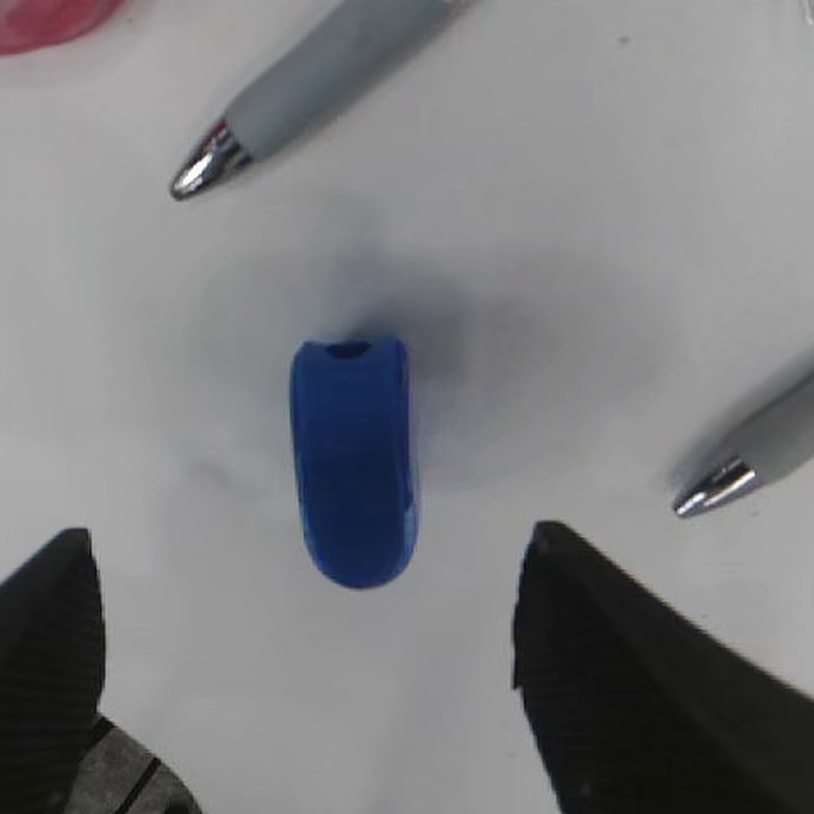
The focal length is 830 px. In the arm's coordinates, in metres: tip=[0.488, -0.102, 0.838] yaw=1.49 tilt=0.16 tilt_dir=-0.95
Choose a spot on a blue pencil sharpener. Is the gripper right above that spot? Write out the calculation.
Blue pencil sharpener: pixel (351, 460)
Where the gripper would land: (314, 485)
Offset right in the picture ≈ 0.006 m
Offset up in the picture ≈ 0.004 m
Picture right, in the arm's axes = (cos(yaw), sin(yaw)) = (cos(1.49), sin(1.49)) = (0.081, 0.997)
Picture up, in the arm's axes = (-sin(yaw), cos(yaw)) = (-0.997, 0.081)
Move = offset right * picture right + offset up * picture up = 0.006 * (0.081, 0.997) + 0.004 * (-0.997, 0.081) = (-0.004, 0.006) m
Goal = tip + move = (0.488, -0.102) + (-0.004, 0.006) = (0.484, -0.096) m
Length of the move = sqrt((-0.004)^2 + 0.006^2) = 0.007 m
Lined up (within 0.02 m)? 0.007 < 0.02, so yes
